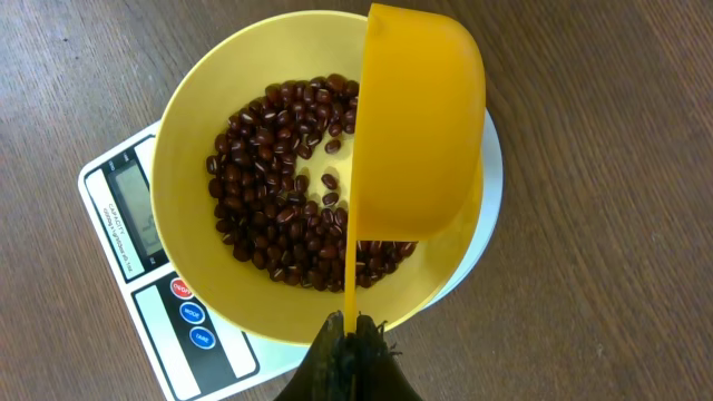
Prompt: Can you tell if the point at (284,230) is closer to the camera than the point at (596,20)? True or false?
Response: true

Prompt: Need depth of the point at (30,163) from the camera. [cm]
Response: approximately 22.8 centimeters

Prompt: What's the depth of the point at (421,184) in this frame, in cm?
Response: approximately 9.9 centimeters

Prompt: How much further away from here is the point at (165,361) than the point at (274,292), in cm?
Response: approximately 4.5 centimeters

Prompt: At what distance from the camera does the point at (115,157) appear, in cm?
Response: approximately 20.4 centimeters

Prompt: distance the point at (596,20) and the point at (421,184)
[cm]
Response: approximately 19.0 centimeters

